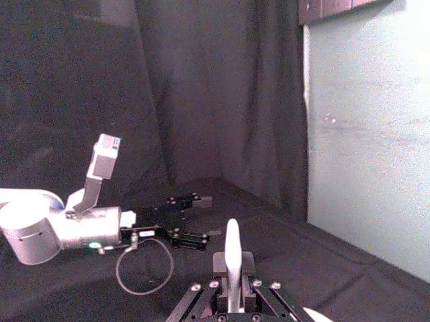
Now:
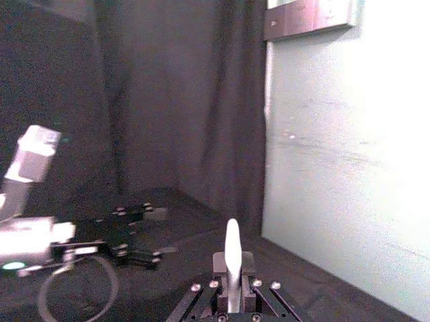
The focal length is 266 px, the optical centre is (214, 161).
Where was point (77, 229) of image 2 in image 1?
[139, 216]
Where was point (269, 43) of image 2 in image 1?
[305, 26]
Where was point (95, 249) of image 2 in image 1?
[154, 232]
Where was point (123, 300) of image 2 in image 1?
[180, 274]
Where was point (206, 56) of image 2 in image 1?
[242, 48]
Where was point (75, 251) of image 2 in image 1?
[139, 234]
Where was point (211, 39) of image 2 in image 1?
[246, 31]
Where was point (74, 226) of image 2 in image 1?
[135, 214]
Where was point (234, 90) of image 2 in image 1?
[271, 78]
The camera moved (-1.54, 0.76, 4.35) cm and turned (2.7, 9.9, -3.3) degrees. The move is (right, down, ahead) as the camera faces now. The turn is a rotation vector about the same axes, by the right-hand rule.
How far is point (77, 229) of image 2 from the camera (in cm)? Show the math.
Same point in image 1: (139, 216)
Lens distortion: small
With the camera's turn undone = (139, 216) rotated by (-2.7, -9.9, 3.3) degrees = (81, 227)
Disparity in x = 81 - 77 = 4 px, too small to triangulate
Depth by eye ≈ 34.7 cm
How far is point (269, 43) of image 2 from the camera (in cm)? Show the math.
Same point in image 1: (305, 26)
Lens distortion: small
With the camera's turn undone = (305, 26) rotated by (-2.7, -9.9, 3.3) degrees = (261, 51)
Disparity in x = 261 - 269 = -8 px, too small to triangulate
Depth by eye ≈ 83.7 cm
